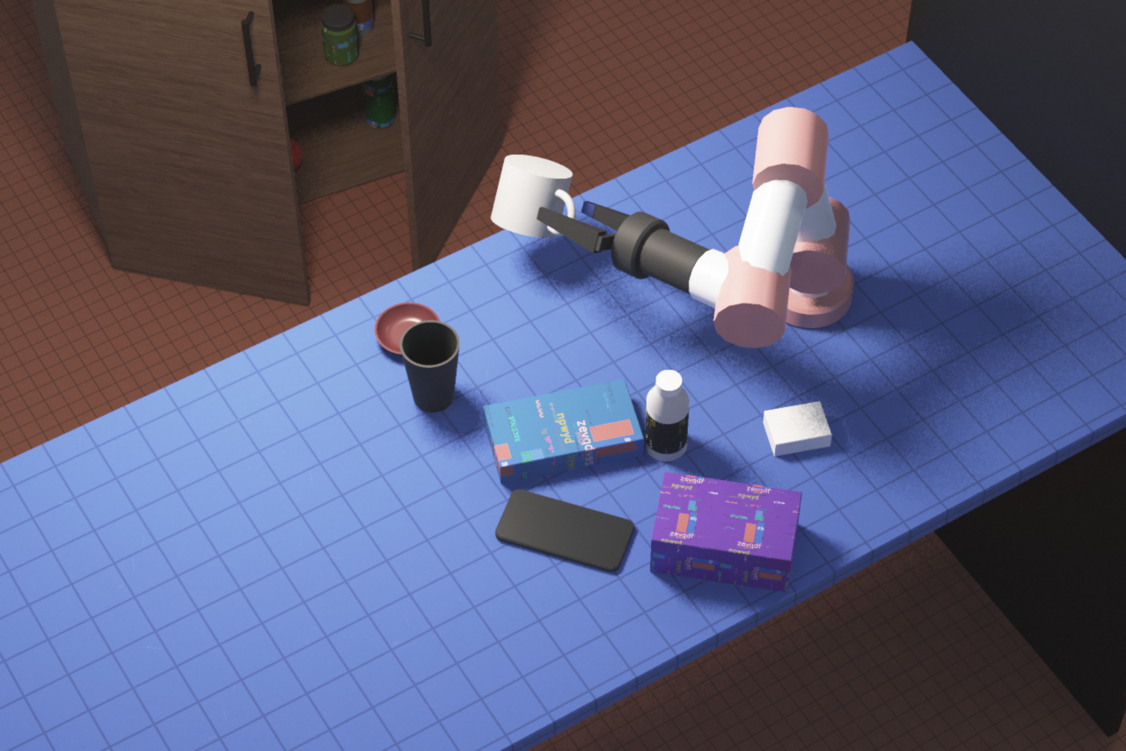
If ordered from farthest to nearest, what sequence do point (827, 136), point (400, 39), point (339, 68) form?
point (339, 68) → point (400, 39) → point (827, 136)

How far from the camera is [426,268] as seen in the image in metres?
3.26

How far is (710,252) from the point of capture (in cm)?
302.4

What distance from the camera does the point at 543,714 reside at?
286.4cm

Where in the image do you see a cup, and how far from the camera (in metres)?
[431,363], 3.126 metres

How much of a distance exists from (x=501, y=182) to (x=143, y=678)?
2.469 ft

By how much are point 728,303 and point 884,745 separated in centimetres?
116.2

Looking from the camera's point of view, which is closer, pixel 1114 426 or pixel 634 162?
pixel 1114 426

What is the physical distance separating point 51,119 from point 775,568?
2.22 meters

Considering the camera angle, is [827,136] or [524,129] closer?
[827,136]

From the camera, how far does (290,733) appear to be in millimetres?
2851

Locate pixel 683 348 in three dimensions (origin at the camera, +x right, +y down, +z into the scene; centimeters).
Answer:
(15.0, -3.3, 317.9)

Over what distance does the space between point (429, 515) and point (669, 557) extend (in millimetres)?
295

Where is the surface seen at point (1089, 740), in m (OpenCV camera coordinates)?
(0.797, 0.553, 3.884)

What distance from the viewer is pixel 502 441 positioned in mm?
3051

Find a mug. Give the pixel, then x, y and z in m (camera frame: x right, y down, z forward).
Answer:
[530,194], at (-0.039, -0.221, 3.139)

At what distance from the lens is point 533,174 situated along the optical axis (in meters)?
3.13

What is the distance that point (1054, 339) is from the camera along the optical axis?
10.451 ft

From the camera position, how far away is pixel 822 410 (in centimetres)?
308.9
